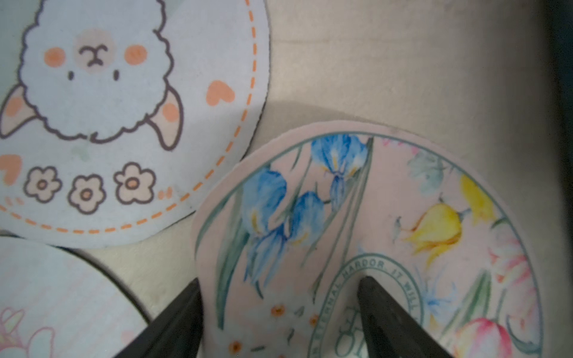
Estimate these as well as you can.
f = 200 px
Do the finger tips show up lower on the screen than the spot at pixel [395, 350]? No.
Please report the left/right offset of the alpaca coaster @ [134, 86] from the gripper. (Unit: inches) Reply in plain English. The sideways correction needed to align the end effector with the alpaca coaster @ [134, 86] is 3.0in left.
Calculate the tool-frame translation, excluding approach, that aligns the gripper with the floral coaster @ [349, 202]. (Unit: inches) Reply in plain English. The in-plane displacement from the gripper axis to the floral coaster @ [349, 202] amounts to 1.1in right and 1.6in up.
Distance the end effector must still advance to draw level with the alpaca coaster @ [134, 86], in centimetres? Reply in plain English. Depth-wise, along the approach, the alpaca coaster @ [134, 86] lies in front of the fingers by 4.7cm.
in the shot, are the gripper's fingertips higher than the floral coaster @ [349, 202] No.
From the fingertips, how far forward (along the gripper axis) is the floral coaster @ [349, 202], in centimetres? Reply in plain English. The fingertips would draw level with the floral coaster @ [349, 202] after a forward move of 1.2cm.
